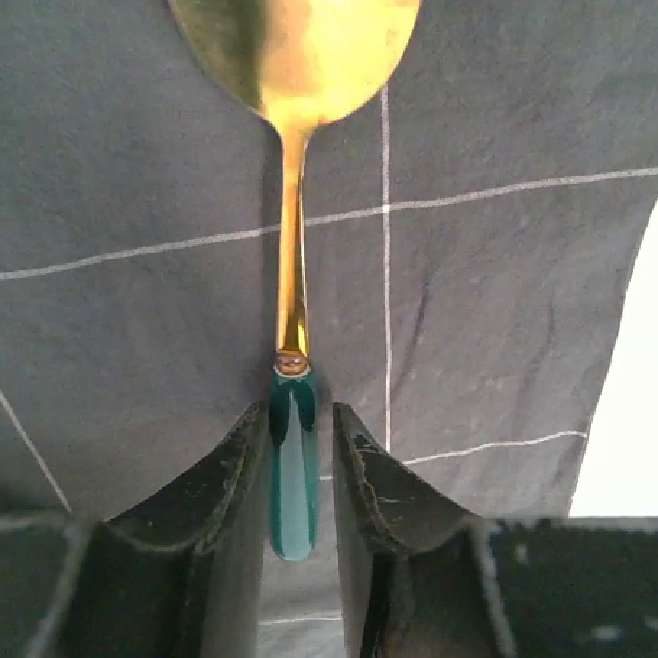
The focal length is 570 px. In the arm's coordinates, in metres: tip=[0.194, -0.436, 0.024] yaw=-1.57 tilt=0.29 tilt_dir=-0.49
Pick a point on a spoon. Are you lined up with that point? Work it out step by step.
Spoon: at (301, 60)
Spot straight below the gripper: (299, 416)
Error right in the image ≈ 0.002 m
Error up in the image ≈ 0.086 m
Image right, in the arm's axes = (cos(yaw), sin(yaw)) = (cos(-1.57), sin(-1.57)) = (0.001, -1.000)
Image up, in the arm's axes = (-sin(yaw), cos(yaw)) = (1.000, 0.001)
Move = error right * image right + error up * image up = 0.002 * (0.001, -1.000) + 0.086 * (1.000, 0.001) = (0.086, -0.002) m
Goal = tip + move = (0.194, -0.436) + (0.086, -0.002) = (0.280, -0.438) m
Length of the move = sqrt(0.086^2 + (-0.002)^2) = 0.086 m
Lined up (within 0.02 m)? 0.086 >= 0.02, so no
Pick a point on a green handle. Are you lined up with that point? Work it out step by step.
Green handle: at (292, 402)
Spot straight below the gripper: (299, 416)
Error right in the image ≈ -0.002 m
Error up in the image ≈ 0.009 m
Image right, in the arm's axes = (cos(yaw), sin(yaw)) = (cos(-1.57), sin(-1.57)) = (0.001, -1.000)
Image up, in the arm's axes = (-sin(yaw), cos(yaw)) = (1.000, 0.001)
Move = error right * image right + error up * image up = -0.002 * (0.001, -1.000) + 0.009 * (1.000, 0.001) = (0.009, 0.002) m
Goal = tip + move = (0.194, -0.436) + (0.009, 0.002) = (0.203, -0.434) m
Length of the move = sqrt(0.009^2 + 0.002^2) = 0.009 m
Lined up (within 0.02 m)? 0.009 < 0.02, so yes
